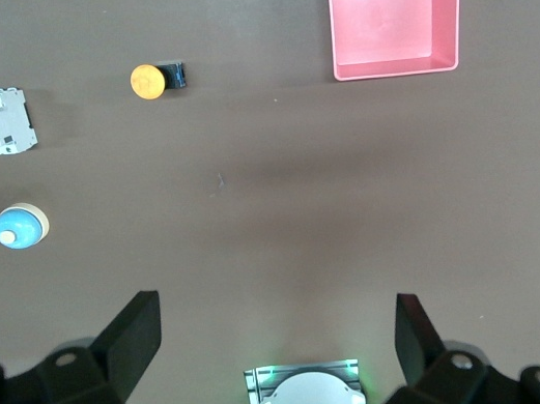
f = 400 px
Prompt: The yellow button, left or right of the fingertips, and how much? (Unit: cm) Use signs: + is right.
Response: -16.6

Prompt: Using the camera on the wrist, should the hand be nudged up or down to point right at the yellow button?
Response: up

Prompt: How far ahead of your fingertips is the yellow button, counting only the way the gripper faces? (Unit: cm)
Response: 29.9

